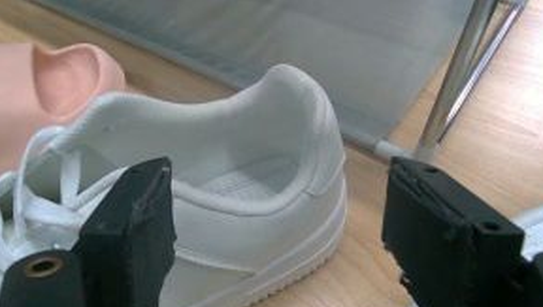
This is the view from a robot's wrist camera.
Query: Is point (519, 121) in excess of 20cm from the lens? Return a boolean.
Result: True
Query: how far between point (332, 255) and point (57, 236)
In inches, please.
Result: ~5.9in.
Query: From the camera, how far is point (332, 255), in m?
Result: ~0.240m.
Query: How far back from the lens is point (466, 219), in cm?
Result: ~7.4cm.
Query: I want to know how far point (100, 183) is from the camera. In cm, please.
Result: ~14.6cm.
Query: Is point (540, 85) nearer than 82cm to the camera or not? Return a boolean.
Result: True
